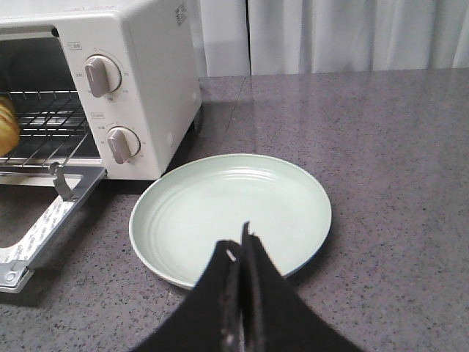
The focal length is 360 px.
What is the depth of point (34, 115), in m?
0.555
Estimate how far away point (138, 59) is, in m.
0.346
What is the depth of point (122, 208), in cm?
41.5
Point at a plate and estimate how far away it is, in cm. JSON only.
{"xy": [199, 205], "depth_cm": 39.9}
